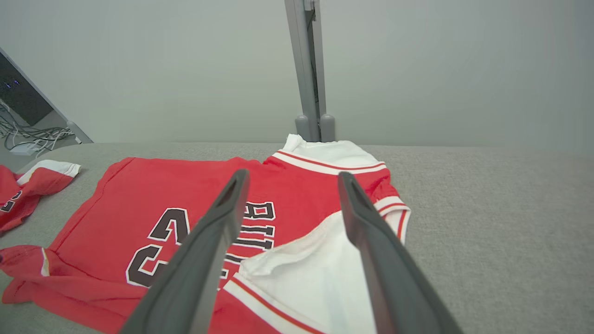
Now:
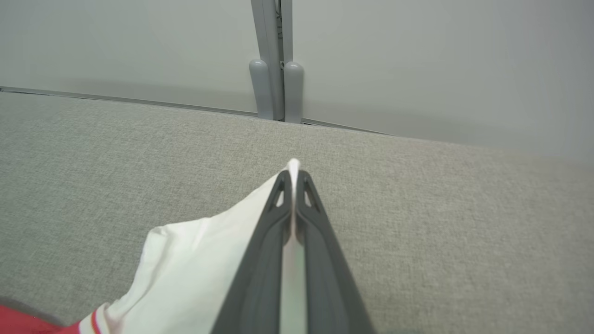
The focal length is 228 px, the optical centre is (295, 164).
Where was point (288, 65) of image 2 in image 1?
[323, 116]
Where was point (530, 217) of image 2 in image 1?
[489, 175]
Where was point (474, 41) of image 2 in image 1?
[455, 83]
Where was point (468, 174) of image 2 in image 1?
[446, 157]
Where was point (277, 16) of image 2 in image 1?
[314, 87]
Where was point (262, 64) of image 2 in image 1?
[305, 118]
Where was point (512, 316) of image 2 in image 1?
[475, 222]
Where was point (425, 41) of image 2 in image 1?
[419, 89]
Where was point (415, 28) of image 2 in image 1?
[409, 82]
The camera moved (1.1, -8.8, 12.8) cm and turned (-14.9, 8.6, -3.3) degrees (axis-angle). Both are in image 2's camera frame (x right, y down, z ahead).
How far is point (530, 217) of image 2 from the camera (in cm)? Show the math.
Same point in image 1: (489, 175)
Lens distortion: too large to triangulate
Depth by eye ≈ 16.6 cm
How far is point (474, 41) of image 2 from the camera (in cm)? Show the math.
Same point in image 1: (455, 83)
Lens distortion: too large to triangulate
Depth by eye ≈ 33.1 cm
